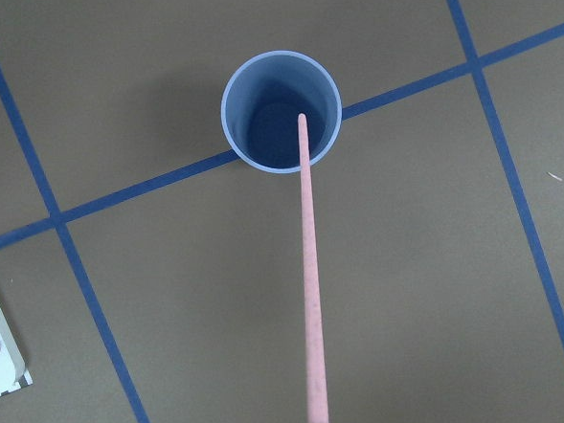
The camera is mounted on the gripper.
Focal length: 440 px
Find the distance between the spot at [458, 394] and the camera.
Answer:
The depth is 41.4 cm.
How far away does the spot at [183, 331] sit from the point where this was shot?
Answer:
Approximately 40.6 cm.
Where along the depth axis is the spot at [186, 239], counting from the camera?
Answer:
Estimated at 40.0 cm.
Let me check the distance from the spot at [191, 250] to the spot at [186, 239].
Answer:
Around 1.0 cm.
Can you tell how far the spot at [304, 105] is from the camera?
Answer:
About 37.3 cm.
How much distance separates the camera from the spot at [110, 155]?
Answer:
Somewhere near 39.4 cm.
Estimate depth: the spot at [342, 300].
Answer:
About 40.6 cm.
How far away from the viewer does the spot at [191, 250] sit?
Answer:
Close to 40.1 cm.
